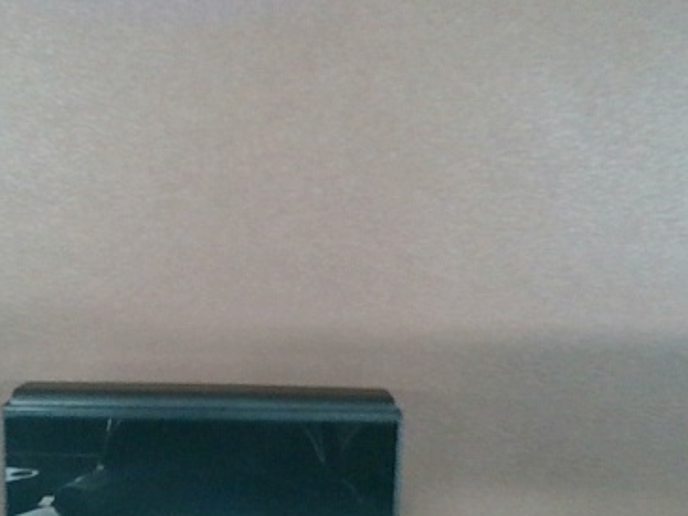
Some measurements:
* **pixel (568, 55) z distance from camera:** 157 mm
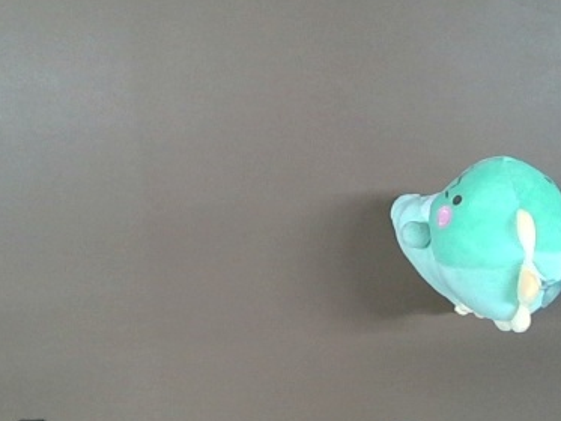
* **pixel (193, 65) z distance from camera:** 581 mm
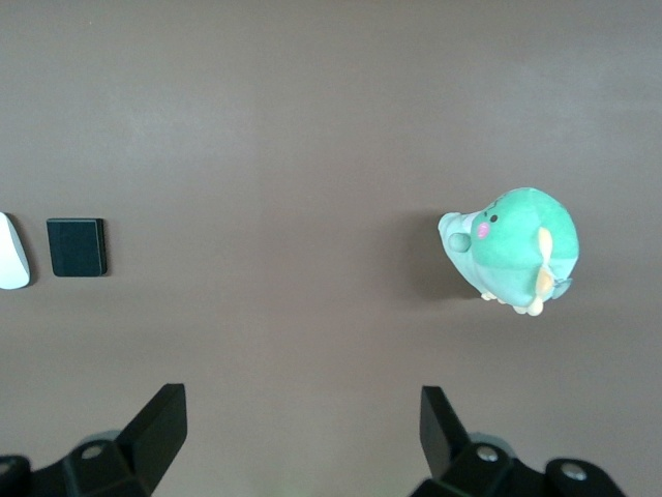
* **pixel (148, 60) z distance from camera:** 536 mm
